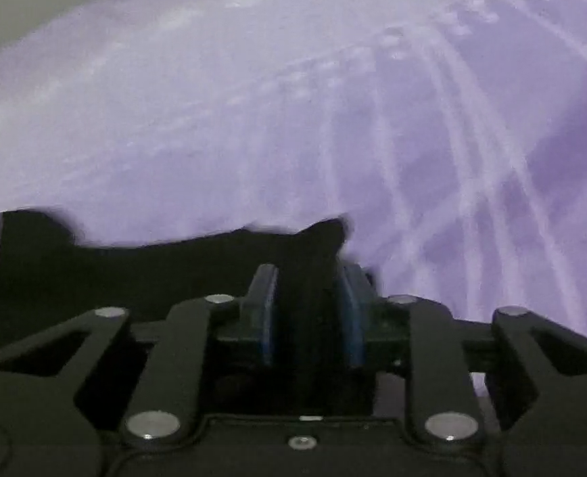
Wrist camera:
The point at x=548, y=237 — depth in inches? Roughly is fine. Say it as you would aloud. seven inches
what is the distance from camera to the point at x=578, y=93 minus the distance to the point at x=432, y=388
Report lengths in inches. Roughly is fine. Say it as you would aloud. five inches
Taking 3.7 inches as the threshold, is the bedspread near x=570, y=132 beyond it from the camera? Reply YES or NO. YES
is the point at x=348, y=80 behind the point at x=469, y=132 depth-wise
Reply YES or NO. YES
